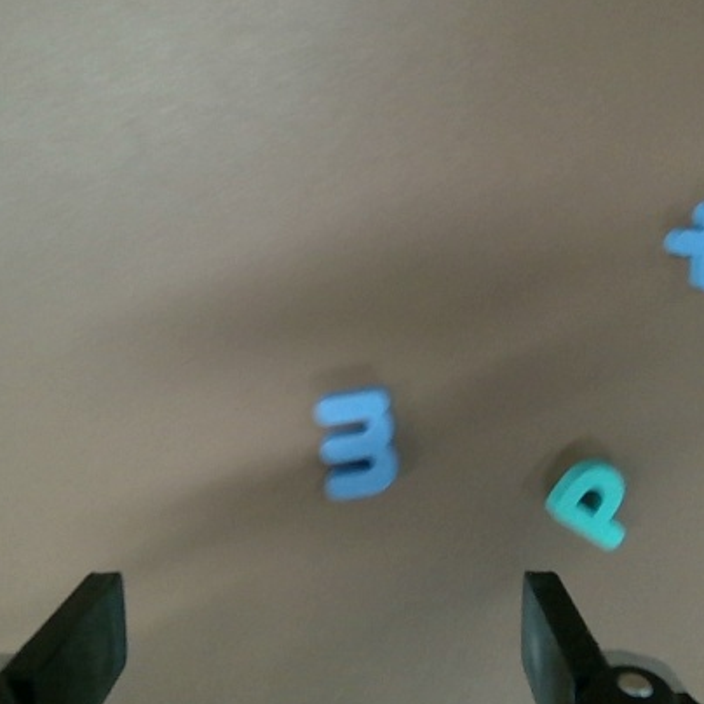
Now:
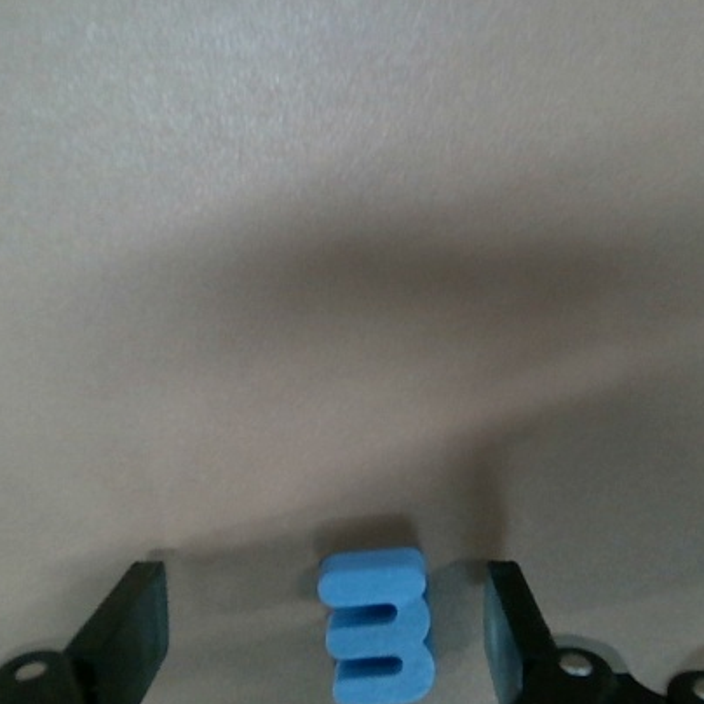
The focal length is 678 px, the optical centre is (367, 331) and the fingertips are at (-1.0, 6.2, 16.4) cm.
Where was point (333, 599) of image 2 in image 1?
[324, 420]
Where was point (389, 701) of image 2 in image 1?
[367, 490]
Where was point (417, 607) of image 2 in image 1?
[383, 420]
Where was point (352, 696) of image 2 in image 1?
[341, 489]
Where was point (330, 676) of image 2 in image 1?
[323, 483]
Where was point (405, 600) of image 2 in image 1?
[374, 416]
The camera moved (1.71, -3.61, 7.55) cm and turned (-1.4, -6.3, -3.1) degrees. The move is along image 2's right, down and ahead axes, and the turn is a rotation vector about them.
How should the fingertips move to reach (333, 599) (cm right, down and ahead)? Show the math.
Match in image 1: (324, 420)
Lens distortion: small
Corrected for the turn = (324, 420) rotated by (1.4, 6.3, 3.1) degrees = (394, 403)
Disparity in y = 403 - 599 = -196 px
Pixels from centre = 403 - 331 = 72 px
Depth = (focal length * move down - pixels from centre * move ahead) / disparity = (678 * (-3.61) - 72 * 7.55) / (-196) = (-2447.58 - 543.6) / (-196) = -2991.18 / (-196) = 15.3 cm
Right of the camera = (x - centre x) * depth / focal length = (333 - 367) * 15.3 / 678 = -0.8 cm
Down from the camera = (y - centre y) * depth / focal length = (599 - 331) * 15.3 / 678 = 6.0 cm
From the fingertips = (right, down, depth) - fingertips = (-0.8, 6.0, 15.3) - (-1.0, 6.2, 16.4) = (0.2, -0.2, -1.1) cm
Between the fingers? yes
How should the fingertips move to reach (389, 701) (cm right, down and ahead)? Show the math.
Match in image 1: (367, 490)
Lens distortion: small
Corrected for the turn = (367, 490) rotated by (1.4, 6.3, 3.1) degrees = (433, 475)
Disparity in y = 475 - 701 = -226 px
Pixels from centre = 475 - 331 = 144 px
Depth = (focal length * move down - pixels from centre * move ahead) / disparity = (678 * (-3.61) - 144 * 7.55) / (-226) = (-2447.58 - 1087.2) / (-226) = -3534.78 / (-226) = 15.6 cm
Right of the camera = (x - centre x) * depth / focal length = (389 - 367) * 15.6 / 678 = 0.5 cm
Down from the camera = (y - centre y) * depth / focal length = (701 - 331) * 15.6 / 678 = 8.5 cm
From the fingertips = (right, down, depth) - fingertips = (0.5, 8.5, 15.6) - (-1.0, 6.2, 16.4) = (1.5, 2.3, -0.8) cm
Between the fingers? no
